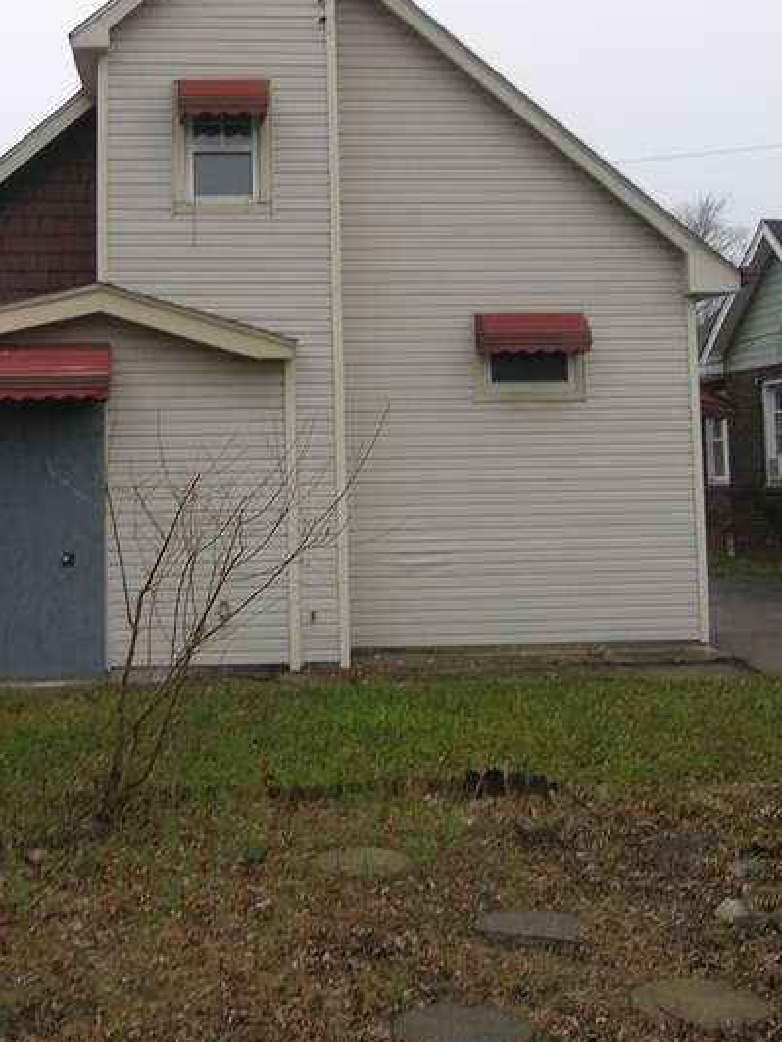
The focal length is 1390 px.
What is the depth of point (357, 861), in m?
5.522
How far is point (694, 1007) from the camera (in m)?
3.955
